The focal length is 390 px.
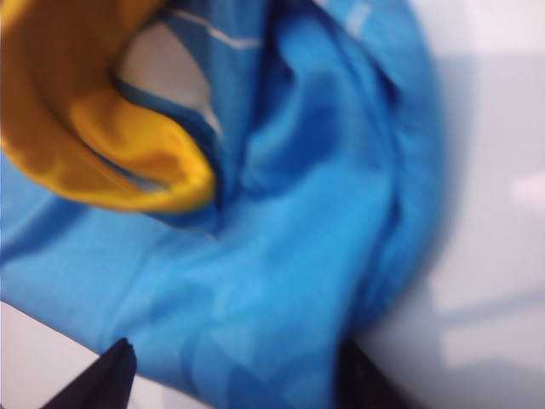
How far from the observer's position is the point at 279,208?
114mm

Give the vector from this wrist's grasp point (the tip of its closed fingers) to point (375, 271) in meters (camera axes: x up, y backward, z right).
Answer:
(0.020, -0.005, 0.034)

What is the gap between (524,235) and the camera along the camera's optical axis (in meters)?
0.082

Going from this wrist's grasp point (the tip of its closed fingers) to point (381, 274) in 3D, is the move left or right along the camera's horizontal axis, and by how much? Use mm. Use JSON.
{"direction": "right", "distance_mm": 36}

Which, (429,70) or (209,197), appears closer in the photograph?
(429,70)

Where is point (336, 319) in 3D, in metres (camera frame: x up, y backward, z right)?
(-0.031, -0.101, 0.016)

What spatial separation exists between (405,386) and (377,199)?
0.047m

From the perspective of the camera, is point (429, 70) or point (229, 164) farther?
point (229, 164)

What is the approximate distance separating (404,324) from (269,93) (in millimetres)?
74

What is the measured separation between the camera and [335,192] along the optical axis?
104 millimetres

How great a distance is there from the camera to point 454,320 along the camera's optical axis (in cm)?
9.0

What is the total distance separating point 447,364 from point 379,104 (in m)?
0.065

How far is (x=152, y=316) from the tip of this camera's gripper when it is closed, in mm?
60

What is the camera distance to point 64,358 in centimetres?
19.2

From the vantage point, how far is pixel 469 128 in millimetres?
87

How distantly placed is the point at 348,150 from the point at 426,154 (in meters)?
0.020

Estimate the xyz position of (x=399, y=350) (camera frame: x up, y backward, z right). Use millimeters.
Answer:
(-37, -98, 31)

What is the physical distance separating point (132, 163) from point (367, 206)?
0.272 feet

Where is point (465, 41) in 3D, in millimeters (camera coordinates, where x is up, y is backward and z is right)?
(36, -87, 42)

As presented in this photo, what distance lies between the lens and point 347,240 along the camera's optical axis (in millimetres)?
101

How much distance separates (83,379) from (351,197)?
0.074 meters

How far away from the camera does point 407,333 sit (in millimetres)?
97

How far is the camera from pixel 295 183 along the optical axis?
11.2cm
